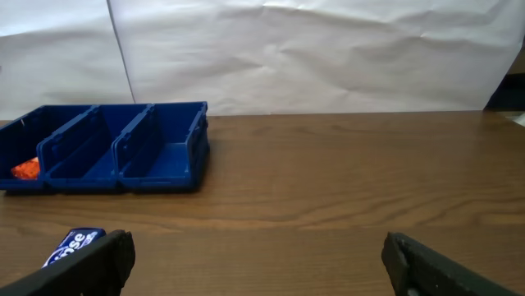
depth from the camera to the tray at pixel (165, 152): 48.0 cm
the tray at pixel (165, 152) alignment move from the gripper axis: left by 17.8 cm, then down by 15.7 cm
